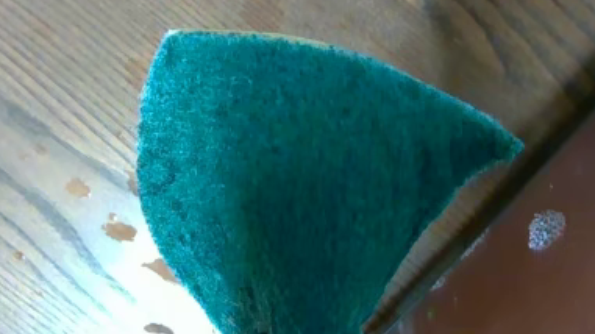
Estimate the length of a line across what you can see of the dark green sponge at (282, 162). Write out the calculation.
Physical size: about 5.5 cm
Endpoints: (180, 278), (372, 60)
Size in pixels = sqrt((372 - 180)^2 + (278 - 60)^2) = 290 px
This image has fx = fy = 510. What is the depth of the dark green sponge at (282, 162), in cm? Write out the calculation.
Distance from the camera = focal length * physical size / size in pixels = 510 * 5.5 / 290 = 9.7 cm
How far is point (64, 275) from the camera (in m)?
0.327
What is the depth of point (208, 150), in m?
0.094
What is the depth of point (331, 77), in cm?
9.2
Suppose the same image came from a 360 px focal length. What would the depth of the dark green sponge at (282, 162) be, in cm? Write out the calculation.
Distance from the camera = focal length * physical size / size in pixels = 360 * 5.5 / 290 = 6.8 cm
